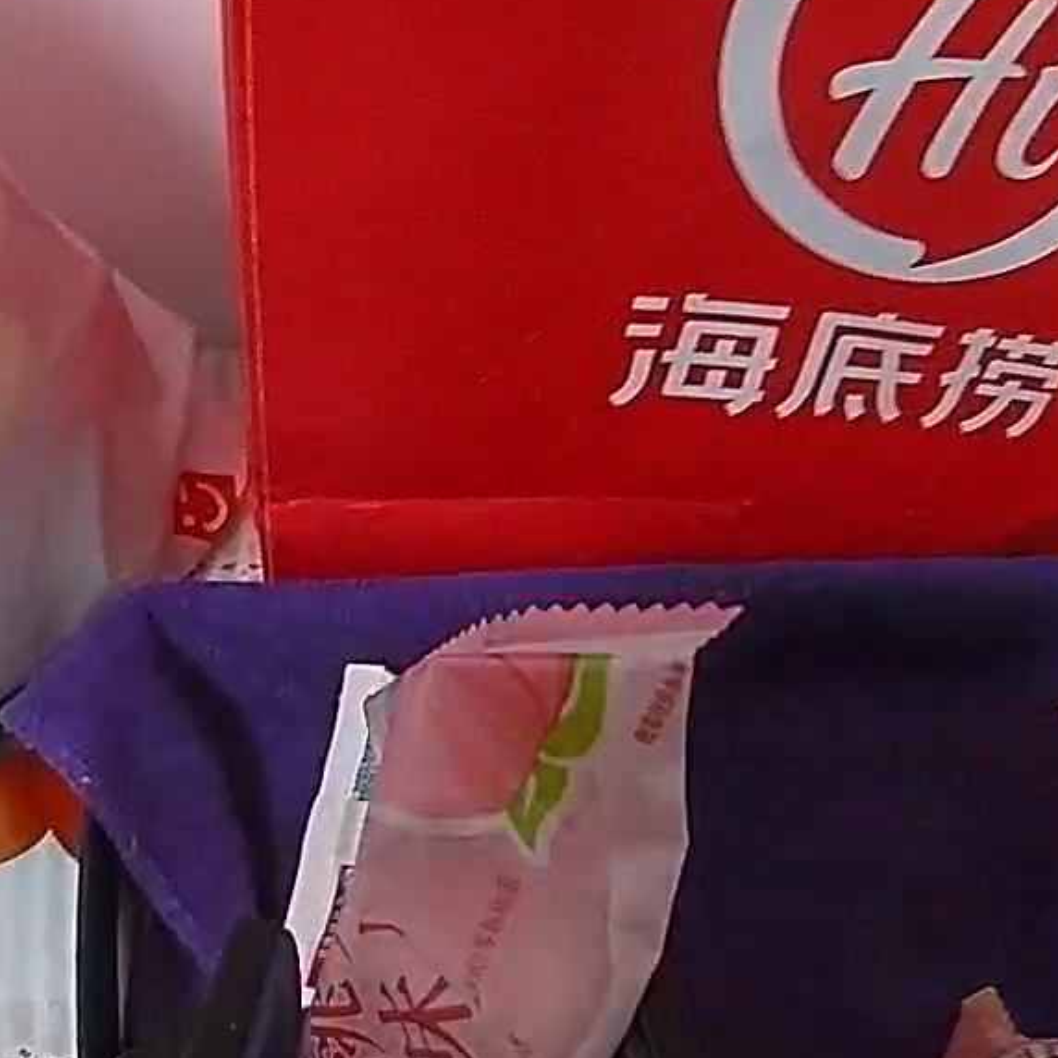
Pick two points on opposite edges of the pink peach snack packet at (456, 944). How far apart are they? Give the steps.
True span ≈ 2.8 cm
Edge pixels: (326, 927), (653, 970)
Apparent span = sqrt((653 - 326)^2 + (970 - 927)^2) = 330 px
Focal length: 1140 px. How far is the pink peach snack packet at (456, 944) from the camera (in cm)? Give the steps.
Depth = focal length * true span / apparent span = 1140 * 2.8 / 330 = 9.7 cm
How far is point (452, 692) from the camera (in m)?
0.101
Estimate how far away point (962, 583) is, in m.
0.244
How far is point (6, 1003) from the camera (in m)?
0.205
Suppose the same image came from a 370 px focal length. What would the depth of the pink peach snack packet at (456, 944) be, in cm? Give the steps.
Depth = focal length * true span / apparent span = 370 * 2.8 / 330 = 3.1 cm
